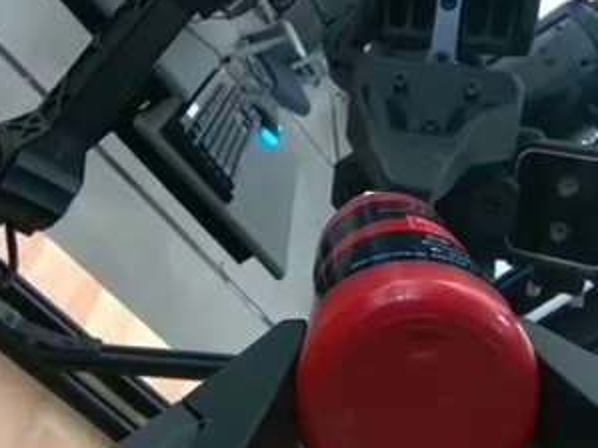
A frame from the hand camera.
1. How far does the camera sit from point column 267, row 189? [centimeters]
Looks like 127.0 cm.
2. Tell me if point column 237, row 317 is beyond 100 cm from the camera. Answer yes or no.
Yes
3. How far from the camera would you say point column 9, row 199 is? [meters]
The camera is 0.537 m from point column 9, row 199.
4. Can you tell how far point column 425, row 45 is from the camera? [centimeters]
23.5 cm.
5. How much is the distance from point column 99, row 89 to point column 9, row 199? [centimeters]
Close to 11.4 cm.
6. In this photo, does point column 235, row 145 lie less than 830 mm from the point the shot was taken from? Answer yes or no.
No
